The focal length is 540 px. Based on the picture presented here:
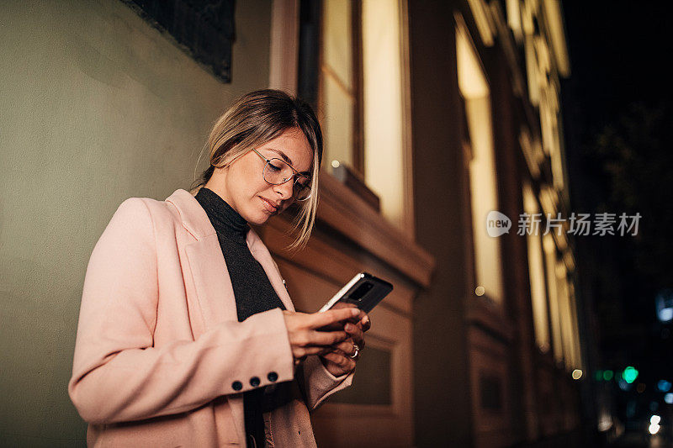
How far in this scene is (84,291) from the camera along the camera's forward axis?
3.70ft

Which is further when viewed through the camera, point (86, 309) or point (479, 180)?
point (479, 180)

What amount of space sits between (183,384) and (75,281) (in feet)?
1.70

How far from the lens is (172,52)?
5.95 feet

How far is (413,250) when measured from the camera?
354 centimetres

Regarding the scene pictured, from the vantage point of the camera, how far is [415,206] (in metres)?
3.97

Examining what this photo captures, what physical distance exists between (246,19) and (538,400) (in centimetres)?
749

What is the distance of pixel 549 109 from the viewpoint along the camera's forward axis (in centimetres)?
1470

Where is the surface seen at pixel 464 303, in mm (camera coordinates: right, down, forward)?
(1118, 689, 4734)

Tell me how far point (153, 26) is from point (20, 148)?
652mm

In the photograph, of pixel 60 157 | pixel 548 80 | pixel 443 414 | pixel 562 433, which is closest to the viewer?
pixel 60 157

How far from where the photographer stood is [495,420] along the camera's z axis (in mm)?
5555

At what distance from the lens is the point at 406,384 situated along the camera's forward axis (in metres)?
3.31

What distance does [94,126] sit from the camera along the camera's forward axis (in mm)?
1498

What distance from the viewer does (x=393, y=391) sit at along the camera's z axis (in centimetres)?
318

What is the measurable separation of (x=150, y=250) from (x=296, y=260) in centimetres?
116

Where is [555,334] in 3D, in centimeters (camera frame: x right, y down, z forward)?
(465, 236, 1154)

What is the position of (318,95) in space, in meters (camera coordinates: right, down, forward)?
(-0.09, -0.65, 2.73)

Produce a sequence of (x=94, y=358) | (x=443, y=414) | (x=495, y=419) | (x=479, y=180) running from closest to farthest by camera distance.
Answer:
(x=94, y=358), (x=443, y=414), (x=495, y=419), (x=479, y=180)

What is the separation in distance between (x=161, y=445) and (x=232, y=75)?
1.42 m

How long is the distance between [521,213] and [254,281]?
25.2 ft

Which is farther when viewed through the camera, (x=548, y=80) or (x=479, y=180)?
(x=548, y=80)
